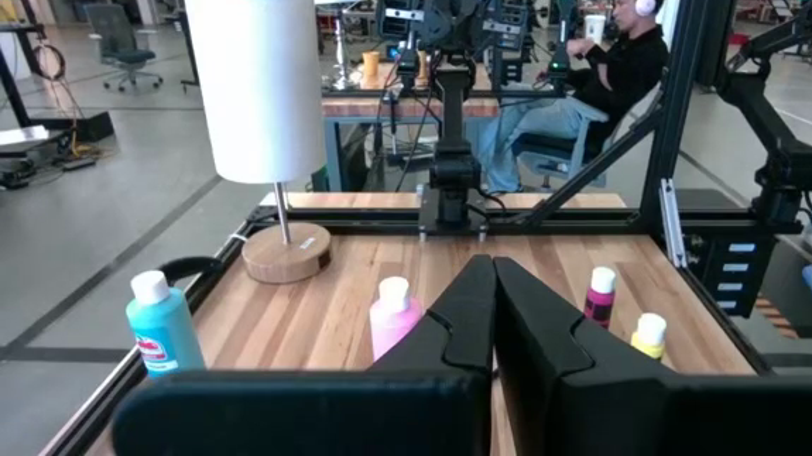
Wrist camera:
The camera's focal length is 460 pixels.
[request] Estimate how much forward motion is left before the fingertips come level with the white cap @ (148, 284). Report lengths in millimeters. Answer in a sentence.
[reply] The approach depth from the fingertips to the white cap @ (148, 284) is about 277 millimeters.
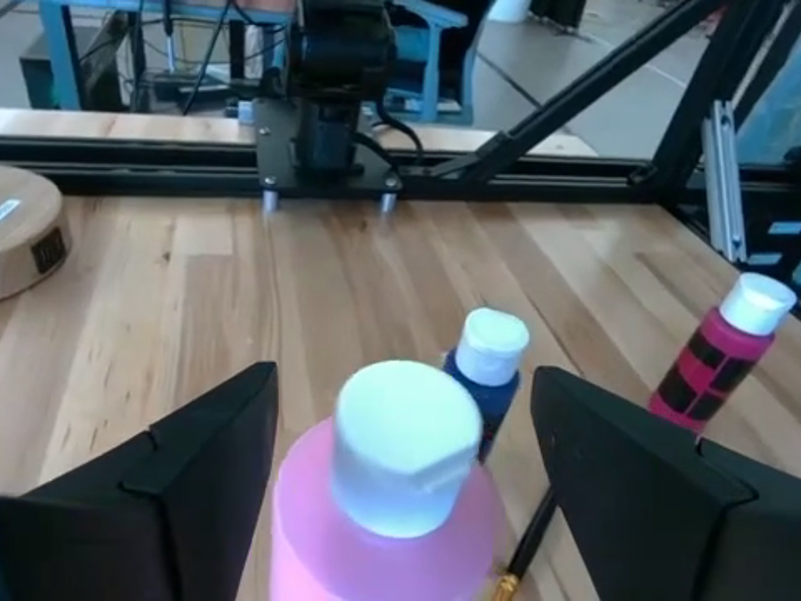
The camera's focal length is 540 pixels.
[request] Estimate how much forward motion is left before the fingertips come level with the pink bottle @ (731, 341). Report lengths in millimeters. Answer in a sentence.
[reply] The approach depth from the fingertips to the pink bottle @ (731, 341) is about 162 millimeters.
